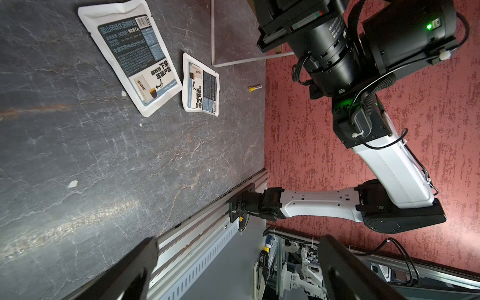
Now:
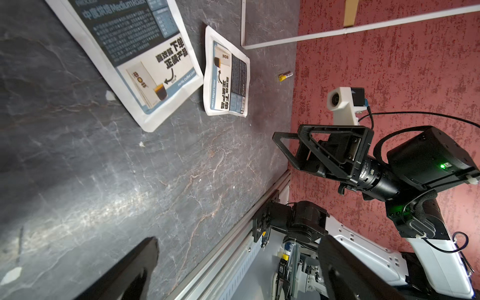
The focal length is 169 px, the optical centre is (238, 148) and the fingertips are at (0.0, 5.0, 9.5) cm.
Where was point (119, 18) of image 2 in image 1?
[130, 51]
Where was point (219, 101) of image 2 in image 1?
[194, 102]
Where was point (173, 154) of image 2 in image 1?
[161, 135]
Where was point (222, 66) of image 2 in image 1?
[195, 78]
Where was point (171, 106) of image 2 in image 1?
[160, 102]
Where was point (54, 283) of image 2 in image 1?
[91, 197]
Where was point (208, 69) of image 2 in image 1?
[185, 80]
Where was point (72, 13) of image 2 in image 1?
[108, 50]
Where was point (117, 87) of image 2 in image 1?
[128, 89]
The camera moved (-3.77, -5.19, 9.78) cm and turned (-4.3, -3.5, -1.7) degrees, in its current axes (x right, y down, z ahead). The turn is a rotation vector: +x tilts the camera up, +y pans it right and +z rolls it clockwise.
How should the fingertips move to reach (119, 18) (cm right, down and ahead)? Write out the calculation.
Same point in image 1: (130, 51)
Lens distortion: small
Without the rotation = (130, 51) rotated by (4.3, 3.5, 1.7) degrees = (142, 34)
Parallax in x = 142 - 119 = 23 px
Pixels from centre = 142 - 238 = -96 px
Depth = (focal length × move right - pixels from centre × move ahead) / parallax = (169 × (-3.77) - (-96) × 9.78) / 23 = (-637.13 - (-938.88)) / 23 = 301.75 / 23 = 13.1 cm
Right of the camera ≈ -9.2 cm
Down from the camera ≈ -9.5 cm
Offset = (right, down, depth) - fingertips = (-9.2, -9.5, 13.1) - (0.0, 5.0, 9.5) = (-9.2, -14.5, 3.6) cm
Between the fingers? no
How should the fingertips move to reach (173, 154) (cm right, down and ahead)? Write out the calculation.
Same point in image 1: (161, 135)
Lens distortion: small
Without the rotation = (161, 135) rotated by (4.3, 3.5, 1.7) degrees = (173, 121)
Parallax in y = 121 - 154 = -33 px
Pixels from centre = 121 - 148 = -27 px
Depth = (focal length × move down - pixels from centre × move ahead) / parallax = (169 × (-5.19) - (-27) × 9.78) / (-33) = (-877.11 - (-264.06)) / (-33) = -613.05 / (-33) = 18.6 cm
Right of the camera = (x - centre x) × depth / focal length = (173 - 238) × 18.6 / 169 = -7.2 cm
Down from the camera = (y - centre y) × depth / focal length = (154 - 148) × 18.6 / 169 = 0.7 cm
Offset = (right, down, depth) - fingertips = (-7.2, 0.7, 18.6) - (0.0, 5.0, 9.5) = (-7.2, -4.3, 9.1) cm
Between the fingers? no
